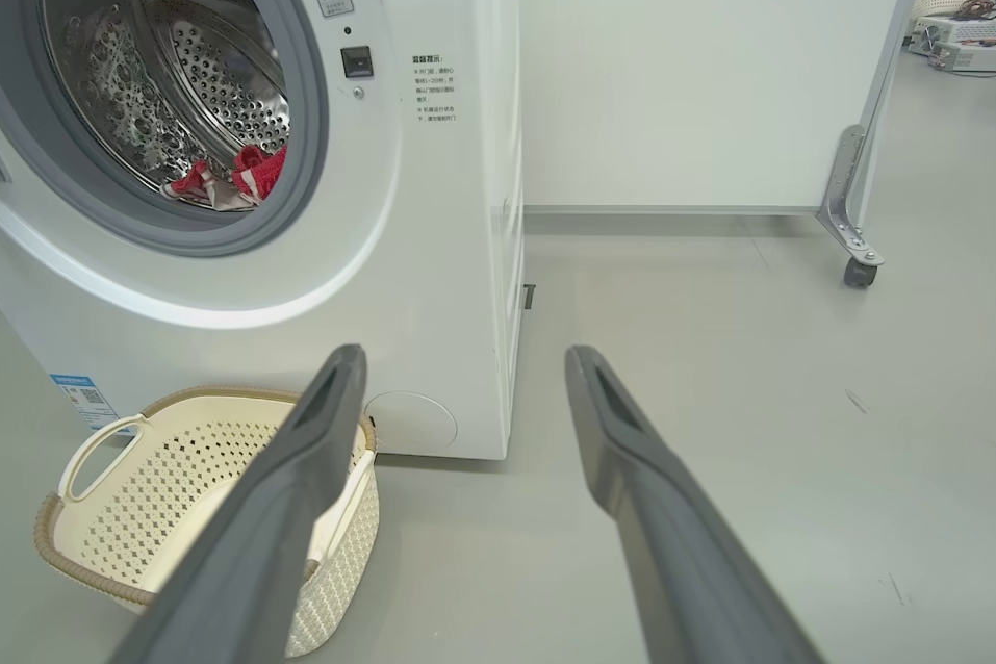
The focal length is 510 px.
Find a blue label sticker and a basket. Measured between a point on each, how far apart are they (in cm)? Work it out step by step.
Blue label sticker: at (96, 411), depth ≈ 65.2 cm
Basket: at (115, 531), depth ≈ 50.2 cm
Gap in the image plane ≈ 15.0 cm
Depth gap = 65.2 - 50.2 = 15.0 cm
Straight-line distance = √(gap in the image plane² + depth gap²) = √(15.0² + 15.0²) = 21.2 cm
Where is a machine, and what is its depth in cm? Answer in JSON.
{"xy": [64, 86], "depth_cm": 49.5}
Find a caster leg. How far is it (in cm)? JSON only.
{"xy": [859, 274], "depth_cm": 83.0}
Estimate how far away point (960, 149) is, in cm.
125.7
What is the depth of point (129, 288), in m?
0.537
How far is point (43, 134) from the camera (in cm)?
46.0
